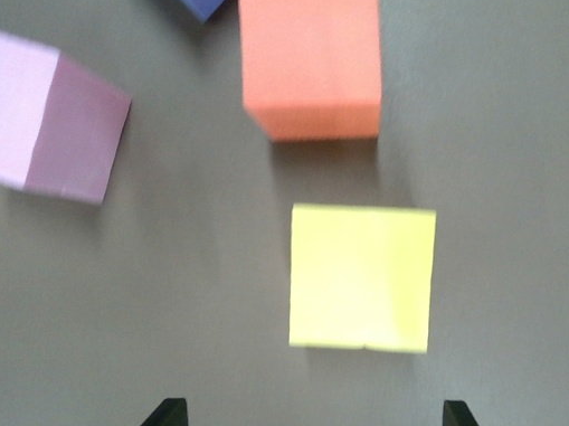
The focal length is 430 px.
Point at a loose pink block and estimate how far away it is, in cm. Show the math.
Pixel: (48, 115)
Edges: (20, 189), (60, 51)
Apparent size = √((60 - 20)² + (189 - 51)²) = 144 px
Physical size ≈ 6.4 cm
Depth = focal length · physical size / apparent size = 430 · 6.4 / 144 = 19.1 cm
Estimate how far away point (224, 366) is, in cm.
25.7
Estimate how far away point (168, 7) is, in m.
0.245
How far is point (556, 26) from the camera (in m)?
0.235
